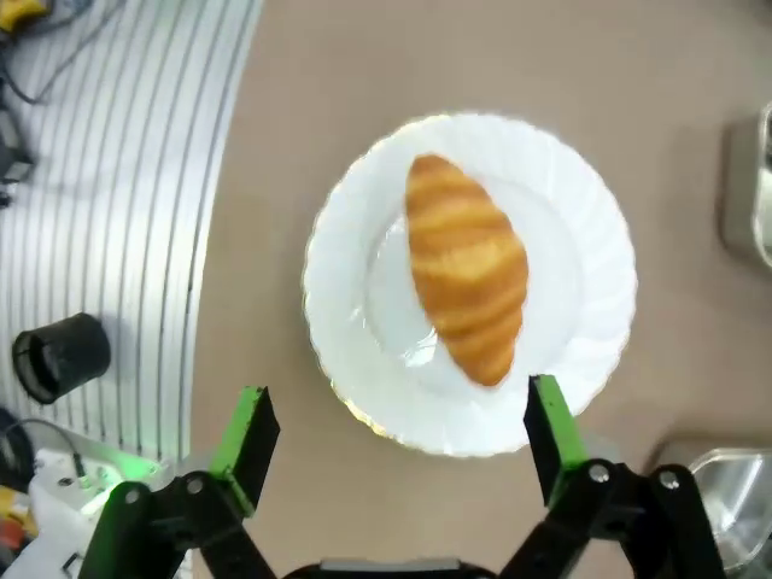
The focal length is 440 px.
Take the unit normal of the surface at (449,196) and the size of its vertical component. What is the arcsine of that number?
Around 72 deg.
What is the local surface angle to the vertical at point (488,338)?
Around 69 deg.
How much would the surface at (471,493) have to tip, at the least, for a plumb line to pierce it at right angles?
Around 0 deg.
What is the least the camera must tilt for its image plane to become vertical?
Around 83 deg.
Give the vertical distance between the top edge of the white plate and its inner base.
Around 10 millimetres.
